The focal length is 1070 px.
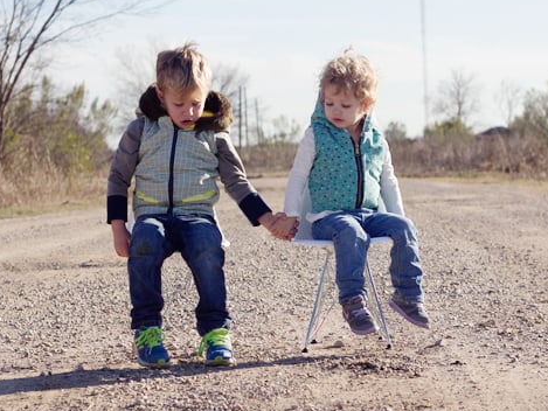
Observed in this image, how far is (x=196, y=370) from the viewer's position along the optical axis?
4391 millimetres

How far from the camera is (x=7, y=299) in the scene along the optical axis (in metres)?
6.79

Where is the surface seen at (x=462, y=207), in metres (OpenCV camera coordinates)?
(2.69, 0.02, 15.33)

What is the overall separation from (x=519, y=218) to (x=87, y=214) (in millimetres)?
6066

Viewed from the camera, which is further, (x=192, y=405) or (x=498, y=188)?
(x=498, y=188)

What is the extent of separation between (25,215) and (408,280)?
38.1 feet

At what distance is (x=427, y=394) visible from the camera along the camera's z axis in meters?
3.83

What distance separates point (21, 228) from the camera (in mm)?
12674

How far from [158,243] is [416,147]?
3805 centimetres

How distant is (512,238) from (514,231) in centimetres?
81

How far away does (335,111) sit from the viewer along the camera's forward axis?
4813 mm

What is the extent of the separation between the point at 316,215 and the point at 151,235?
792 millimetres

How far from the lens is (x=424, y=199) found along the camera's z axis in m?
18.0

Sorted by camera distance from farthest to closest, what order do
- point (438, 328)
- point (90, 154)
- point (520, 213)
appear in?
point (90, 154) → point (520, 213) → point (438, 328)

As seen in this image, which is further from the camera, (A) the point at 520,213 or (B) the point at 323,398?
(A) the point at 520,213

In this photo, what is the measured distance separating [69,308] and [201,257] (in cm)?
200

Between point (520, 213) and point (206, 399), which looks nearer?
point (206, 399)

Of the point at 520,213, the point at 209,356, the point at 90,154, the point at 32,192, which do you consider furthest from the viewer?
the point at 90,154

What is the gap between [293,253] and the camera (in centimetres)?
898

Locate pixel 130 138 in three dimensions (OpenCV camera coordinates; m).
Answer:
(-0.64, -0.30, 4.79)

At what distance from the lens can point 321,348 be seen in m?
4.85

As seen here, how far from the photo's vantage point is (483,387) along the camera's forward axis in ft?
12.9

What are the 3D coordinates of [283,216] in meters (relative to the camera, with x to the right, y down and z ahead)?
(0.04, 0.05, 4.78)
